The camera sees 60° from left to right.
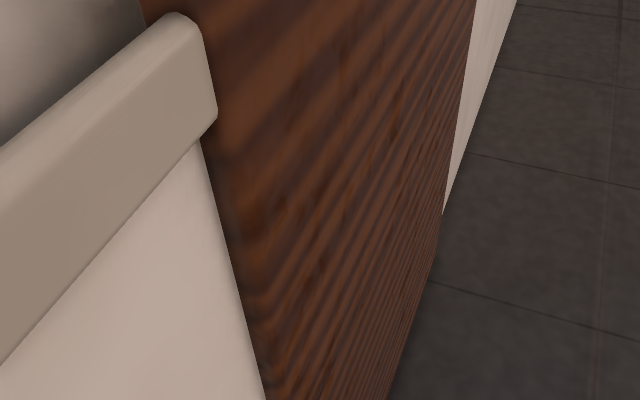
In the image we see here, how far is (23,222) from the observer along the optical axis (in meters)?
0.176

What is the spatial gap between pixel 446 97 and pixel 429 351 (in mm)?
721

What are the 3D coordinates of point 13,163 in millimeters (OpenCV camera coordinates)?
(-96, -11, 173)

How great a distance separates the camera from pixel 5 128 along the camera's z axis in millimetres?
260

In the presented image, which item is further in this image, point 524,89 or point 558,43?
point 558,43

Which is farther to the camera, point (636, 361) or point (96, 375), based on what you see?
point (636, 361)

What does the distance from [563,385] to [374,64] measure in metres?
1.170

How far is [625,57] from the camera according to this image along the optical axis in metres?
2.369

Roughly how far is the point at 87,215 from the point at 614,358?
59.46 inches

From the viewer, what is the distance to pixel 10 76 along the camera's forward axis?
0.256 m

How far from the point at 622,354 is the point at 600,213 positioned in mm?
503

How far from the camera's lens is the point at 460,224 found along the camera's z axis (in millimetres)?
1740

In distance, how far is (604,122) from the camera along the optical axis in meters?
2.065

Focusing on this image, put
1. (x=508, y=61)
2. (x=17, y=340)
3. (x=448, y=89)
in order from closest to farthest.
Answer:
(x=17, y=340), (x=448, y=89), (x=508, y=61)

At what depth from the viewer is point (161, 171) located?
239 mm

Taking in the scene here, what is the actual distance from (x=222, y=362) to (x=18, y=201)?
24.9 centimetres

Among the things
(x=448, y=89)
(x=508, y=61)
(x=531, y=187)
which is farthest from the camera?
(x=508, y=61)

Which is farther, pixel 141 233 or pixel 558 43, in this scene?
pixel 558 43

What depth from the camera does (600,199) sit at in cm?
178.8

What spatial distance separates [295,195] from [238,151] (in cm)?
10.2

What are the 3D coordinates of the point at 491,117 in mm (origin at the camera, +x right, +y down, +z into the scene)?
(659, -317, 2117)

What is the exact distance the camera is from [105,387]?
266mm

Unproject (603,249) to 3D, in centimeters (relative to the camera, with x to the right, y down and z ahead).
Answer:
(84.6, 14.8, 164.4)
